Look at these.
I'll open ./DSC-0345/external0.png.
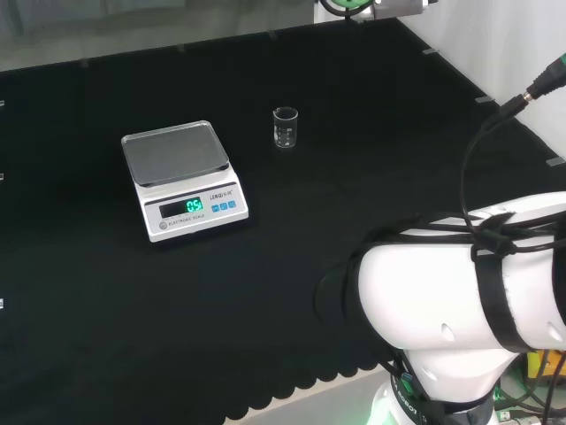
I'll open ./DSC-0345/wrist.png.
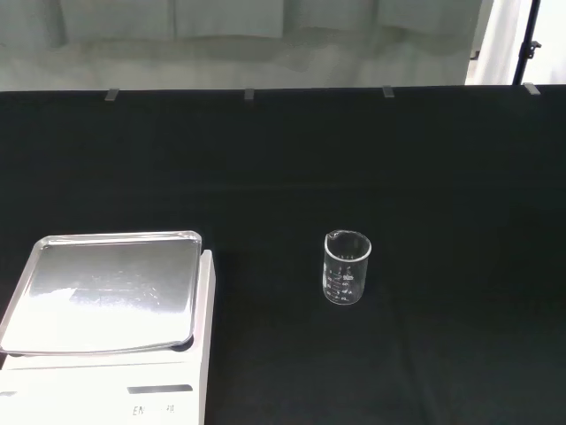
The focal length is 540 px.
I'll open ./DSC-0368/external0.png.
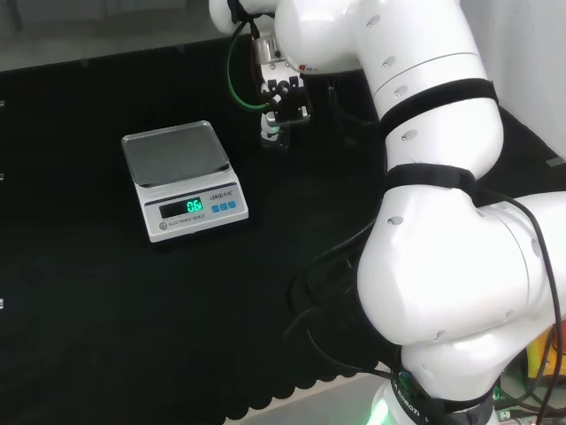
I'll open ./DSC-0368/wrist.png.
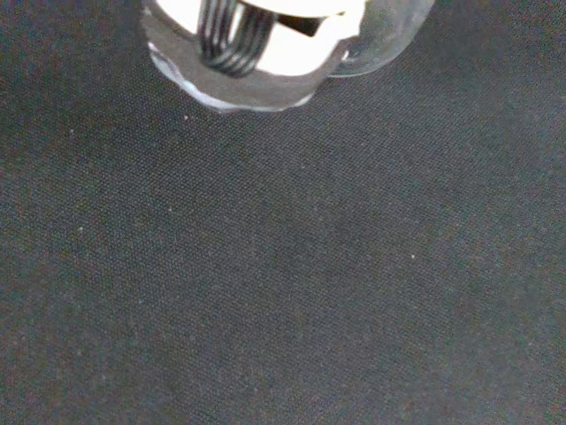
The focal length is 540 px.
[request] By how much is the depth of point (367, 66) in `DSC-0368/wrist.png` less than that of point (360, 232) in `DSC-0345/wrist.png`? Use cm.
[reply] 58.7
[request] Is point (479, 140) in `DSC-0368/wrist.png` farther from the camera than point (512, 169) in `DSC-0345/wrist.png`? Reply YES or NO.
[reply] NO
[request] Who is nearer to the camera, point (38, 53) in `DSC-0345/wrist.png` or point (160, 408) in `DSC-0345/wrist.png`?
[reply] point (160, 408) in `DSC-0345/wrist.png`
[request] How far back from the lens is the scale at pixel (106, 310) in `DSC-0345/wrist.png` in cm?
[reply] 54.0
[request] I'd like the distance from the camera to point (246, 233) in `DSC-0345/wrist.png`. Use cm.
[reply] 73.4
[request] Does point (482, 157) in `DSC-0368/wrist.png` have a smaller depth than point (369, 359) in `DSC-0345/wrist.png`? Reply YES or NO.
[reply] YES
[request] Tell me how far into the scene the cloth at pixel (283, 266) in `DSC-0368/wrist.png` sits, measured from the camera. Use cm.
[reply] 13.4
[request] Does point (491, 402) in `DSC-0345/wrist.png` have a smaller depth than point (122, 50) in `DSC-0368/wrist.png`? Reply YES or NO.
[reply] NO
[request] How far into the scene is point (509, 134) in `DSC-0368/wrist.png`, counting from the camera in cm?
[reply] 15.1
